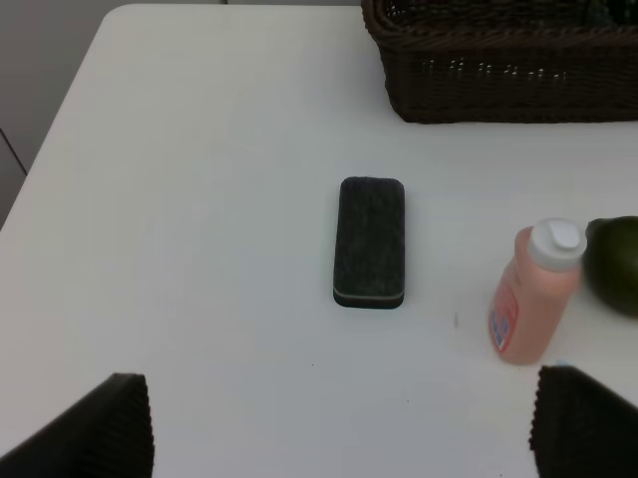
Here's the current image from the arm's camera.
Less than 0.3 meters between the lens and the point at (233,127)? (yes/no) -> no
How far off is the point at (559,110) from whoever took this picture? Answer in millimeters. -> 519 millimeters
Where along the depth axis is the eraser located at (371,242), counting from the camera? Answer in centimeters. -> 44.0 centimeters
